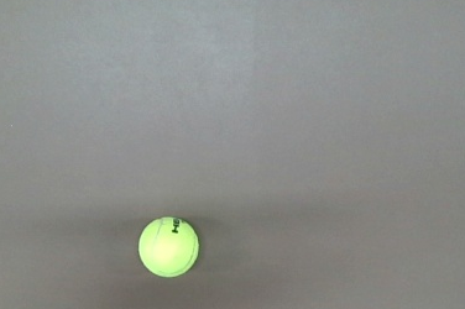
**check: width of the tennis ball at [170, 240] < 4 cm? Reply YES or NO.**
NO

